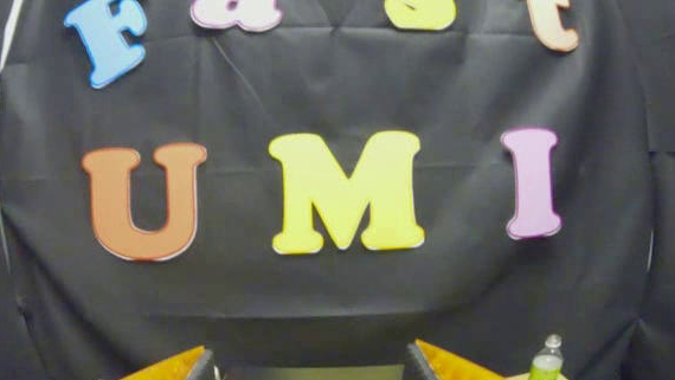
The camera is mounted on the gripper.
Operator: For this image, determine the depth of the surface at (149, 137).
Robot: 31.8 inches
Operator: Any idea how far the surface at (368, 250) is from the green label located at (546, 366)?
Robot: 19.5 inches
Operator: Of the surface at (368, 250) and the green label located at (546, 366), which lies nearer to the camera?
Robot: The green label located at (546, 366)
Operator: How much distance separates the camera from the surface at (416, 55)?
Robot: 35.5 inches
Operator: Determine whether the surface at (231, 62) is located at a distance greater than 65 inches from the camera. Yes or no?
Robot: No
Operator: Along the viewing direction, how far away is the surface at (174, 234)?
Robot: 31.7 inches
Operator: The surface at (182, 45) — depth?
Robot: 32.5 inches
